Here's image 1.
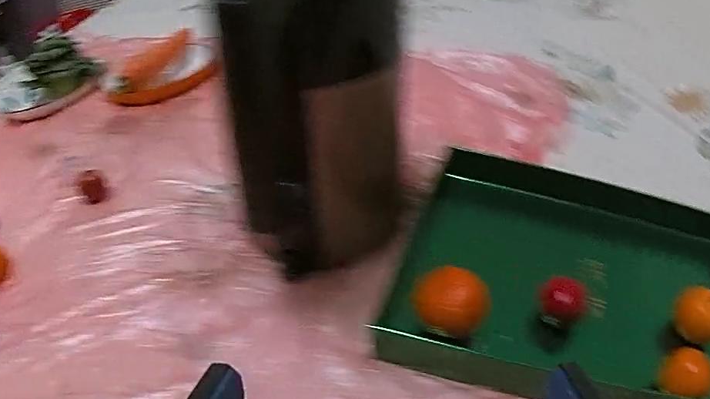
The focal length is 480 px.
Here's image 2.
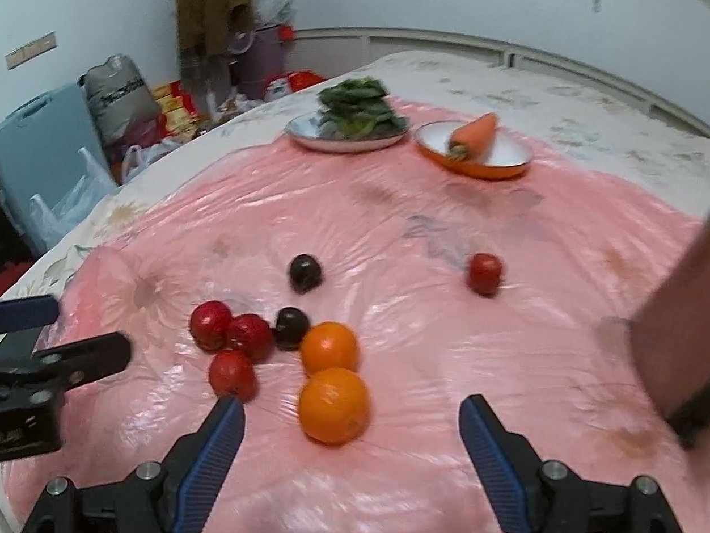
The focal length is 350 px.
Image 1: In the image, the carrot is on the left.
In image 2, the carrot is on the right.
